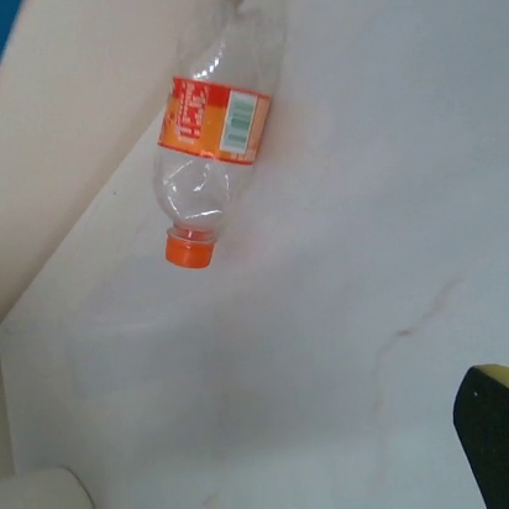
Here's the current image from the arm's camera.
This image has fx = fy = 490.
The lateral offset of the bottle located at 230,48 from the gripper fingertips is 0.3 inches right.
The fingertips would draw level with the bottle located at 230,48 after a forward move of 9.3 inches.
